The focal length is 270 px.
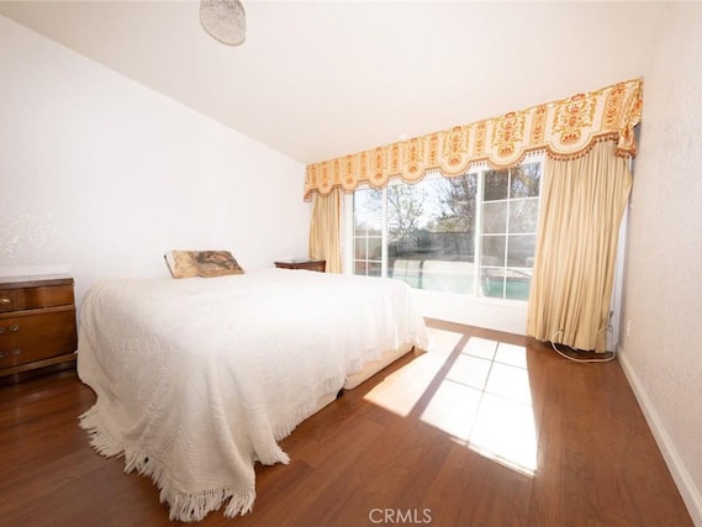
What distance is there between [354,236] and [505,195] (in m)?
1.99

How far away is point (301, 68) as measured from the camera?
7.30 ft

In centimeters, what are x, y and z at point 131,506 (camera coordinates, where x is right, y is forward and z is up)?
(-81, 99, -89)

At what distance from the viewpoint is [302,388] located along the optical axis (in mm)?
1315

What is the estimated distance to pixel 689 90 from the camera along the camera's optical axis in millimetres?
1316

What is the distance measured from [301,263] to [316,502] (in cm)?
290

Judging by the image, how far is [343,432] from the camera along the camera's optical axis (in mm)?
1384

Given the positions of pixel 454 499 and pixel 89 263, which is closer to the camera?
pixel 454 499

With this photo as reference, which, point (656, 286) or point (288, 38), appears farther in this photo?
point (288, 38)

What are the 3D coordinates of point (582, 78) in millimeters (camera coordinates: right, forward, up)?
(1727, 2056, 1381)

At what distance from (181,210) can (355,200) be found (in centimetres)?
221

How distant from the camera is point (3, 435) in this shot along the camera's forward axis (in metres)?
1.35

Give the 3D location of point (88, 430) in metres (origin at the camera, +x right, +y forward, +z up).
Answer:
(-1.36, 1.40, -0.86)

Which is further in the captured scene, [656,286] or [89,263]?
[89,263]

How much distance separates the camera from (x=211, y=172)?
3.04 meters

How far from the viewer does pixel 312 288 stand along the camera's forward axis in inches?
72.3

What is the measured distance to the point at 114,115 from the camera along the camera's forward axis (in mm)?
2401

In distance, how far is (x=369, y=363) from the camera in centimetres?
187

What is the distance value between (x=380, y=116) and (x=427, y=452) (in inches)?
110

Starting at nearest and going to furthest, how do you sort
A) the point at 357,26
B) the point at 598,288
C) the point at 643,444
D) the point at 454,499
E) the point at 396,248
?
the point at 454,499 → the point at 643,444 → the point at 357,26 → the point at 598,288 → the point at 396,248

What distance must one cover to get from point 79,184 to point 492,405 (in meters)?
3.49

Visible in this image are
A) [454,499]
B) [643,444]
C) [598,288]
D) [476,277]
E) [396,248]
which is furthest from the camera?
[396,248]

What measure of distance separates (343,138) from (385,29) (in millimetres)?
1489
